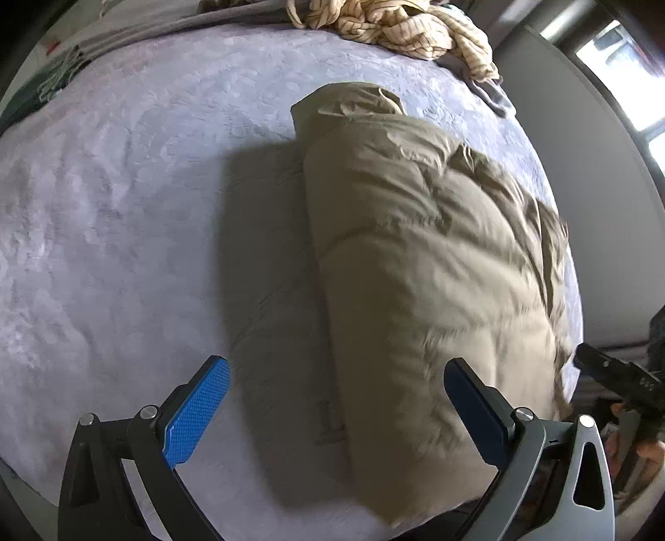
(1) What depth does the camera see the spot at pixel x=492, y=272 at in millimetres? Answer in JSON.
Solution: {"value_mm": 149}
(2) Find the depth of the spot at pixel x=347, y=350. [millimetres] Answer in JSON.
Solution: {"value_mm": 156}
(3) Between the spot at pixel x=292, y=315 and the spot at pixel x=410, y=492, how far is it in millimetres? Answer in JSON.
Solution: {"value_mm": 161}
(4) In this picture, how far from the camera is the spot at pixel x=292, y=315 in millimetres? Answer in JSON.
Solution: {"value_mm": 210}
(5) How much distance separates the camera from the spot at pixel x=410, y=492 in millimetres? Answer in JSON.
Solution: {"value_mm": 108}
